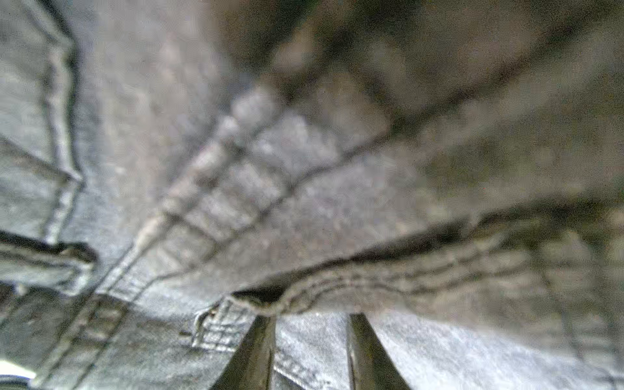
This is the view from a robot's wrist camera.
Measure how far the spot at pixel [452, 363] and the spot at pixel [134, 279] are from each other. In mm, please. It comes to 134 mm.
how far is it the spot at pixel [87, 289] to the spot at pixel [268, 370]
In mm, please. Close to 73 mm.
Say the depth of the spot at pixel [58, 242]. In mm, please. The spot at pixel [58, 242] sits about 68 mm away.
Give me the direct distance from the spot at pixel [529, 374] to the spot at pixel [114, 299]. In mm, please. Just about 170 mm.
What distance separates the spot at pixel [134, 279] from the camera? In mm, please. I'd say 79 mm.
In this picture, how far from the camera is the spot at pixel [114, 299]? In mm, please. Its depth is about 85 mm.
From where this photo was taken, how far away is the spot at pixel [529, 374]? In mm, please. Somewhere near 90 mm.
